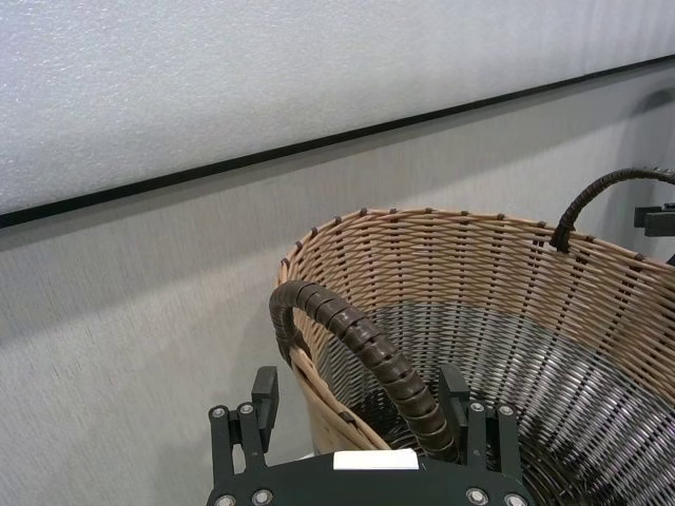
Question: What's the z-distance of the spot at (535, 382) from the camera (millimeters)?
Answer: 474mm.

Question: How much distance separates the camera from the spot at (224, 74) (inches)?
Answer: 16.3in.

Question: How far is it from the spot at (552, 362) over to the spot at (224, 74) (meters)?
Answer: 0.463m.

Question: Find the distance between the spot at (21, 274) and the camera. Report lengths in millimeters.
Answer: 379mm.

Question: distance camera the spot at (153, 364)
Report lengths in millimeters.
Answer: 483mm.

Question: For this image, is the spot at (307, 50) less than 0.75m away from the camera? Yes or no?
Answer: Yes.

